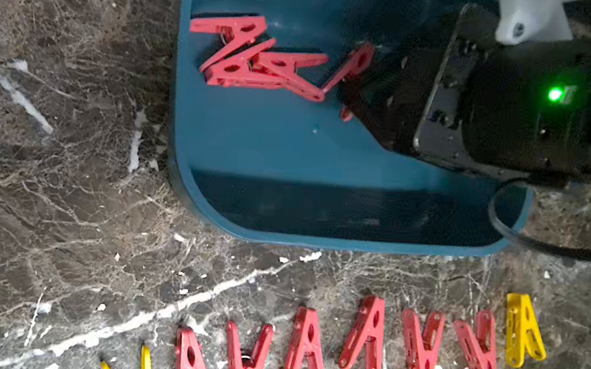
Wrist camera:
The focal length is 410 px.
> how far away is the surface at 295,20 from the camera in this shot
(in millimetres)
around 316mm
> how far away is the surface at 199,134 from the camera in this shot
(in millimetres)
around 275mm
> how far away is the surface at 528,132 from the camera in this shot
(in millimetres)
around 222mm
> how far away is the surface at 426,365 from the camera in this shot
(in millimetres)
around 342mm
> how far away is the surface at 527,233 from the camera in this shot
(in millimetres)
around 426mm
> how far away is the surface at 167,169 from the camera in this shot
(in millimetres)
around 264mm
